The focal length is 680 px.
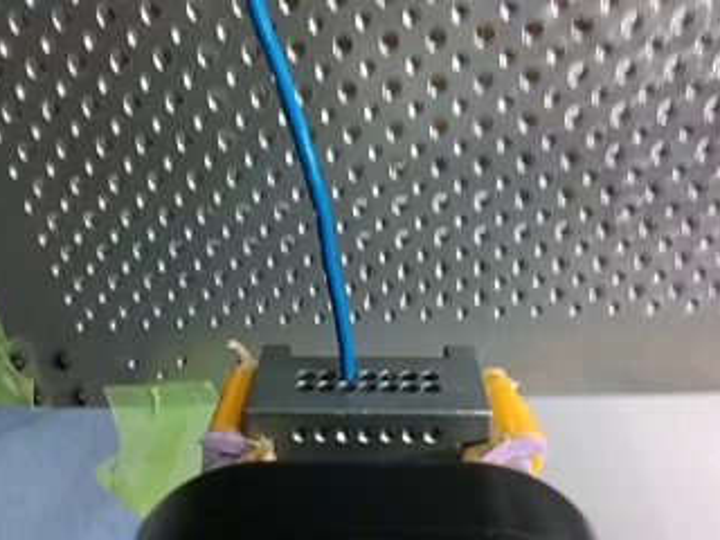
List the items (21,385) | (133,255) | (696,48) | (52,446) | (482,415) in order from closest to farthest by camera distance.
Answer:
(482,415)
(696,48)
(133,255)
(21,385)
(52,446)

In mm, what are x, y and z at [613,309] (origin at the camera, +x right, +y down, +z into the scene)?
(138, 22, 369)

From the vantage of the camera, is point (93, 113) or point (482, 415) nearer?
point (482, 415)

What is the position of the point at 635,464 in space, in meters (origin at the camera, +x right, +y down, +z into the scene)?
(0.194, 0.137, 0.476)

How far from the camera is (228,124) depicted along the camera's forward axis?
1.050 feet

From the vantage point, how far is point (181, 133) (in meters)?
0.326

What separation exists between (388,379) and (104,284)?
0.972 ft

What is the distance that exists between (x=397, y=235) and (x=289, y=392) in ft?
0.785

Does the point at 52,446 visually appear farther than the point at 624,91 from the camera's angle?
Yes

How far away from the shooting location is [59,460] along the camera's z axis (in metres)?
0.520

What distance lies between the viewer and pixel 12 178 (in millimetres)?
345

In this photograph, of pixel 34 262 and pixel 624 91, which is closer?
pixel 624 91

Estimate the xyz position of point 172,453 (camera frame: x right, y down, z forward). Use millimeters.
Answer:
(-119, 116, 427)

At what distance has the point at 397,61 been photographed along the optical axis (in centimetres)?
29.9

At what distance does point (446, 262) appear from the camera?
35.6 centimetres

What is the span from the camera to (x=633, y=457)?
47.0cm

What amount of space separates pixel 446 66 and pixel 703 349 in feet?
0.715

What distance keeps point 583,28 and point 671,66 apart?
0.140 feet

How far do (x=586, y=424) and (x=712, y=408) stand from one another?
0.079 meters

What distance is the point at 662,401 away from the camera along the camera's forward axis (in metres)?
0.440

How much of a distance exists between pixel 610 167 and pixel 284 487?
28.2 centimetres

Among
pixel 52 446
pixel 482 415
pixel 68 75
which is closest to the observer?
pixel 482 415

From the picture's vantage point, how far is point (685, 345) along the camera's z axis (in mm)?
376
